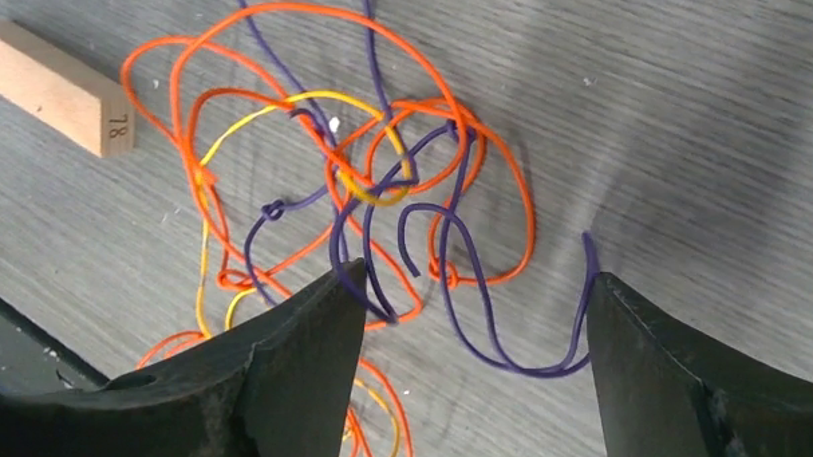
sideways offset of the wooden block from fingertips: 17 cm left
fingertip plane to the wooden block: 10 cm
